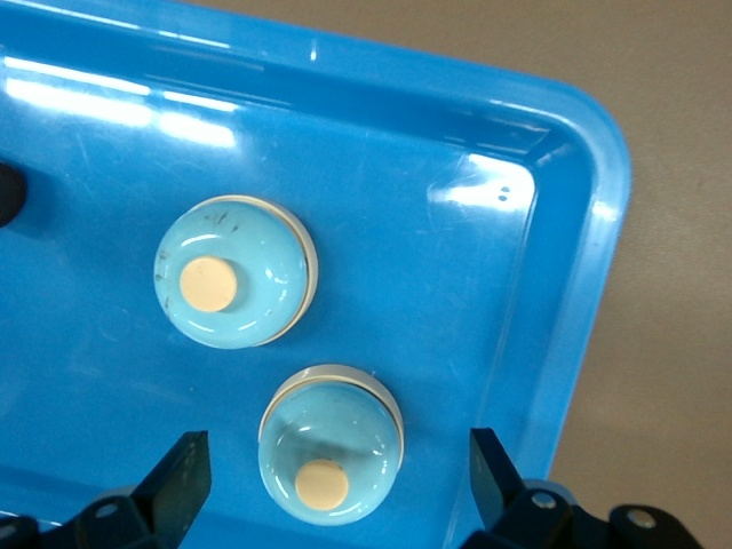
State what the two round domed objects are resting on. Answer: a blue tray
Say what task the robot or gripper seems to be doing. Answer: It seems to be reaching toward one of the light blue domed objects, perhaps to press or pick it up.
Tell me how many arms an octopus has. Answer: An octopus has eight arms.
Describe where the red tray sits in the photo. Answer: The tray is actually blue, and it fills most of the photo, with a brown surface showing on the right.
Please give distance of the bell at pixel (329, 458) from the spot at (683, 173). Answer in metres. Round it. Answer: approx 0.18 m
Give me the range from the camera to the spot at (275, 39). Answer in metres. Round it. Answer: That's 0.15 m.
